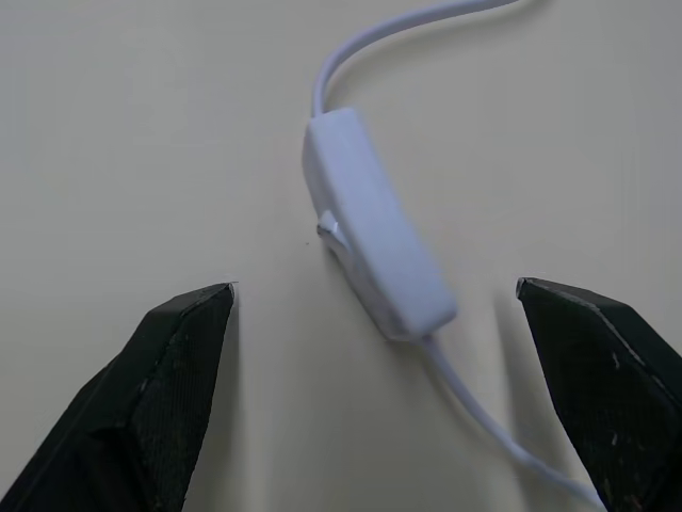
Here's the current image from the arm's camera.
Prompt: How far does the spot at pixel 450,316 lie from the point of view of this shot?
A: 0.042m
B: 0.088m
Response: B

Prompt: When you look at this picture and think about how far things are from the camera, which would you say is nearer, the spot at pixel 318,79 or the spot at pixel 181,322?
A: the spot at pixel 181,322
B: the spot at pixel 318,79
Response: A

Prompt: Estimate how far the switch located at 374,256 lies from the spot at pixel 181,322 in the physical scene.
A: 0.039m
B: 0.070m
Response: A

